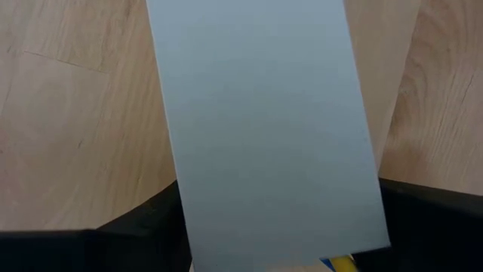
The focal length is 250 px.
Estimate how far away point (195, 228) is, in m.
0.074
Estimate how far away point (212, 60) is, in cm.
7.5
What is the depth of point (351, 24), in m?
0.111
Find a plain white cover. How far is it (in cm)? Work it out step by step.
Pixel: (270, 143)
Endpoints: (171, 142), (362, 107)
Apparent size = sqrt((362 - 171)^2 + (142 - 107)^2) = 194 px
Physical size: about 6.1 cm
Distance = focal length * physical size / apparent size = 250 * 6.1 / 194 = 7.9 cm
